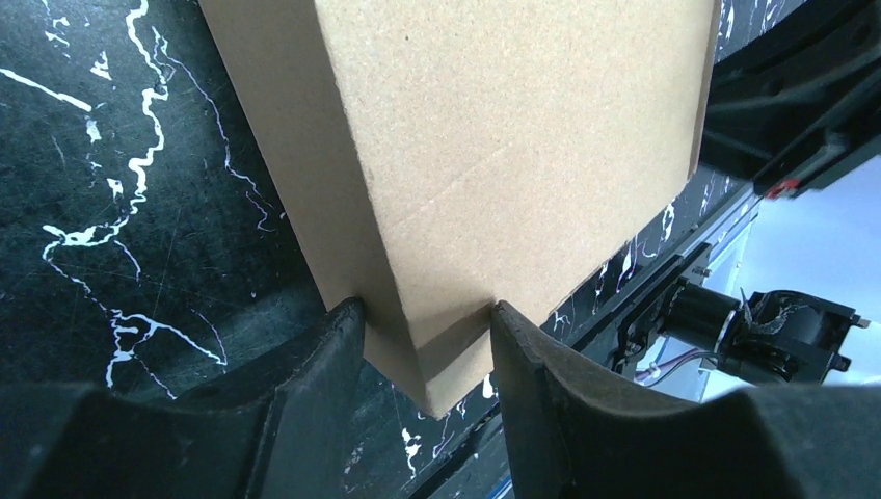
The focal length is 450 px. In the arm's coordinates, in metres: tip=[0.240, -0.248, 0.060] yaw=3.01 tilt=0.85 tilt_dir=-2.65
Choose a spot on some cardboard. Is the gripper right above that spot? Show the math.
Cardboard: at (475, 127)
Spot straight below the gripper: (425, 307)
Error right in the image ≈ 0.004 m
Error up in the image ≈ 0.059 m
Image right, in the arm's axes = (cos(yaw), sin(yaw)) = (cos(3.01), sin(3.01)) = (-0.991, 0.131)
Image up, in the arm's axes = (-sin(yaw), cos(yaw)) = (-0.131, -0.991)
Move = error right × image right + error up × image up = 0.004 × (-0.991, 0.131) + 0.059 × (-0.131, -0.991) = (-0.012, -0.058) m
Target = tip + move = (0.240, -0.248) + (-0.012, -0.058) = (0.228, -0.306) m
Distance to move = √((-0.012)² + (-0.058)²) = 0.059 m
Lined up (within 0.02 m)? 0.059 ≥ 0.02, so no
